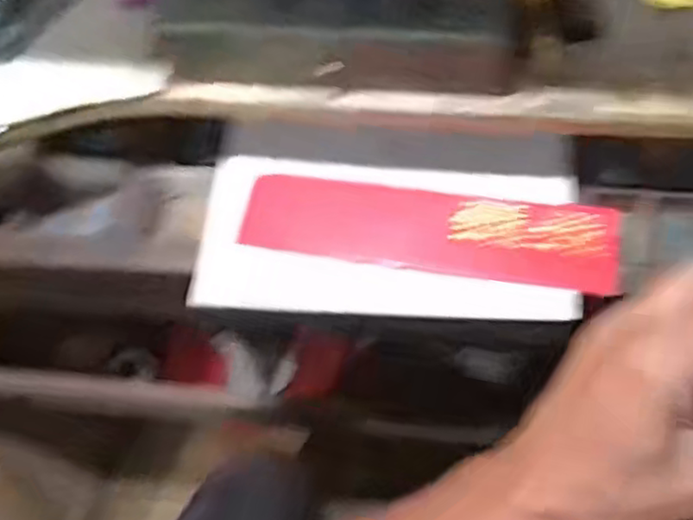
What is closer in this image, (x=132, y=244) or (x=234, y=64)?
(x=234, y=64)

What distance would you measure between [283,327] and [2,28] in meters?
0.64

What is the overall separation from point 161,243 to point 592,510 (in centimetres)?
29.4

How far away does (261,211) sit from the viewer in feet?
1.34

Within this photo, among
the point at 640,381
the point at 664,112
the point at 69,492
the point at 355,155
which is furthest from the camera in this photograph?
the point at 69,492

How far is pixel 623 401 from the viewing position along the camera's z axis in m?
0.26

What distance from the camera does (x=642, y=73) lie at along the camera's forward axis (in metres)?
0.34

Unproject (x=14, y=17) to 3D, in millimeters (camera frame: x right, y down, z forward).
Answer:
(-173, -128, 385)

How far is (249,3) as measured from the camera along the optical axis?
33.4cm

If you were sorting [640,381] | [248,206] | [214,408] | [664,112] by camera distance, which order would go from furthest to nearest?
1. [214,408]
2. [248,206]
3. [664,112]
4. [640,381]

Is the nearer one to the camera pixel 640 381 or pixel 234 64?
pixel 640 381

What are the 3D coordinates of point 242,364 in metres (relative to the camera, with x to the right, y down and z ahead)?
(-0.134, 0.138, 0.951)

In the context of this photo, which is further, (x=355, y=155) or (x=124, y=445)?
(x=124, y=445)

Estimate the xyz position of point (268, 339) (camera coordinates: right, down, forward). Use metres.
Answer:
(-0.103, 0.108, 0.968)

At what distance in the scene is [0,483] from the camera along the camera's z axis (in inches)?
33.38

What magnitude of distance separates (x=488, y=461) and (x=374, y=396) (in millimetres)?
423

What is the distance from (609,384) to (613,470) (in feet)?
0.11

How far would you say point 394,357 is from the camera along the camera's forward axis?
2.394ft

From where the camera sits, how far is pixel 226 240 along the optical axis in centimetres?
40.2

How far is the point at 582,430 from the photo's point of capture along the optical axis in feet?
0.87

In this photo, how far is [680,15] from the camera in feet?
1.10

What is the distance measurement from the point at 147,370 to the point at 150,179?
1.804ft

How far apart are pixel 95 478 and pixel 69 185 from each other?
65.1cm
